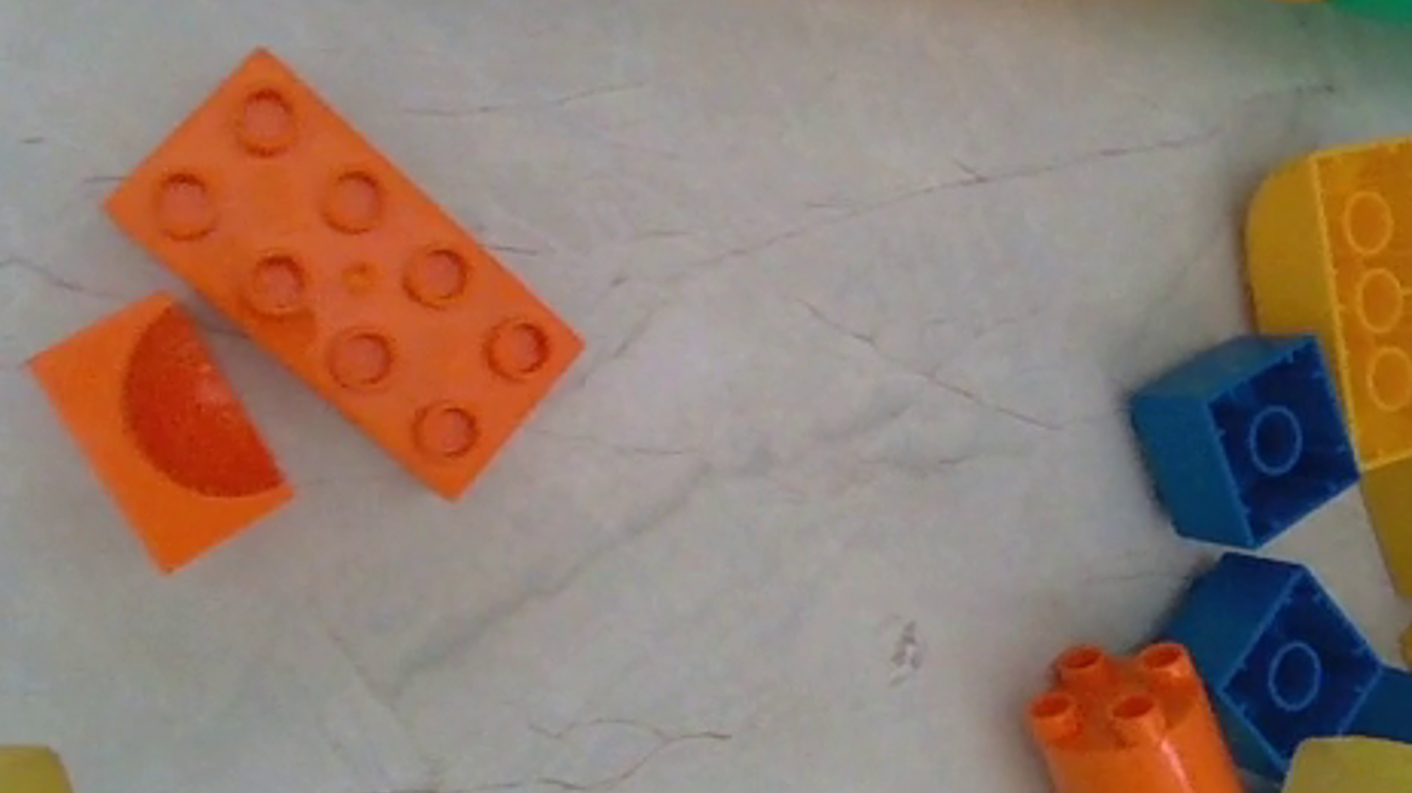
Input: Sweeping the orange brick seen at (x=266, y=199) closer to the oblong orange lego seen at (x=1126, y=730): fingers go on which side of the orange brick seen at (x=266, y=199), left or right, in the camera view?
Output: Left.
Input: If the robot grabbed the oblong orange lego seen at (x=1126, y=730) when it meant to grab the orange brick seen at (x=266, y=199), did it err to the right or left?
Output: Right.
